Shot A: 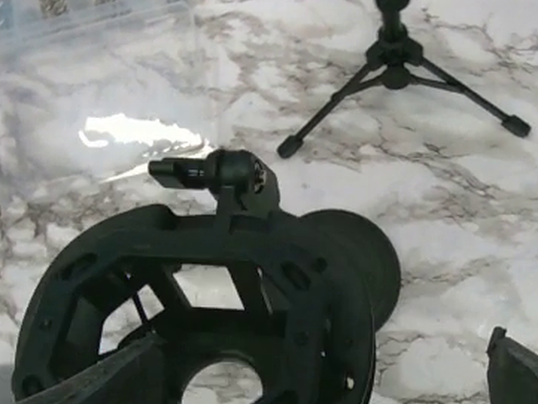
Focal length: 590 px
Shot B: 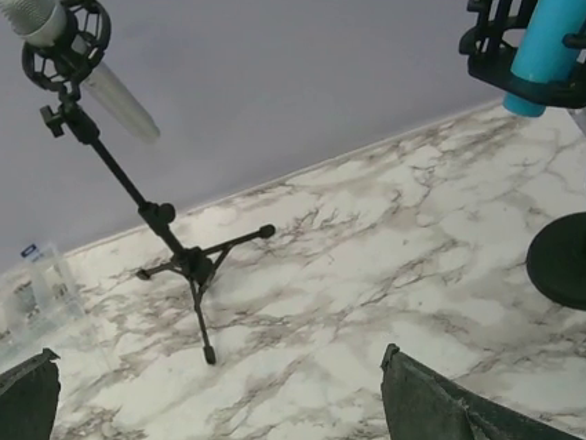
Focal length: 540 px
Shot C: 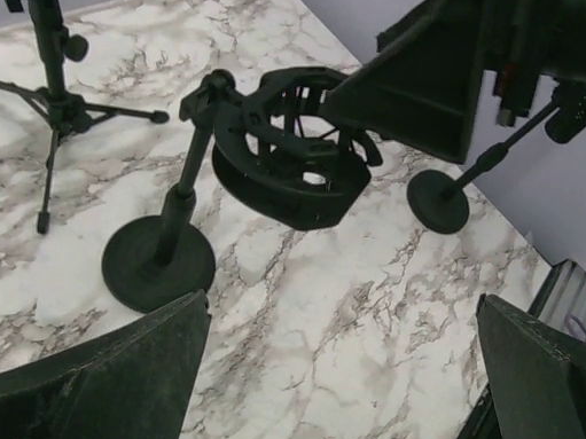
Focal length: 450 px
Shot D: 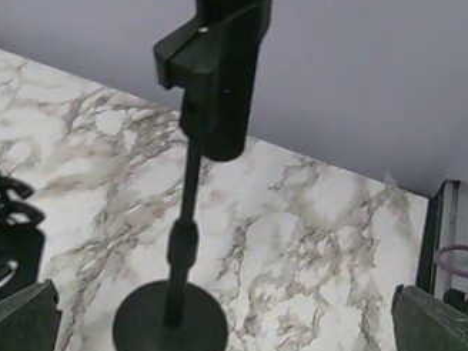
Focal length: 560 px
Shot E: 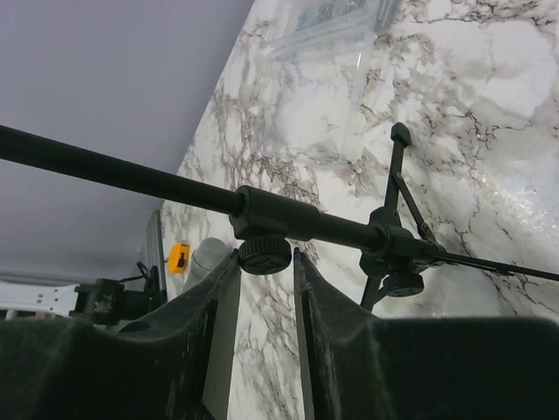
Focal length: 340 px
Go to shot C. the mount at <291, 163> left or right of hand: Left.
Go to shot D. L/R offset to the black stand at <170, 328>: Left by 7 centimetres.
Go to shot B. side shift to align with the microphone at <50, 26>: Left by 16 centimetres.
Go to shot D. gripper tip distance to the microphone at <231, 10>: 22 centimetres.
